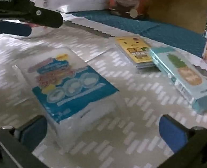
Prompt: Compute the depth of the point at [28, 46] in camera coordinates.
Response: roughly 28.4 cm

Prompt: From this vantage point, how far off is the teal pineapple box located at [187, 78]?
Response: roughly 21.1 cm

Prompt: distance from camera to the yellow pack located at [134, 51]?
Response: roughly 26.5 cm

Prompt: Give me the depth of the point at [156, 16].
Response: roughly 52.1 cm

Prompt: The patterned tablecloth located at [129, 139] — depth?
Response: roughly 16.0 cm

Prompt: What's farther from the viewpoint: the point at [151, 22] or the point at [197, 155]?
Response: the point at [151, 22]

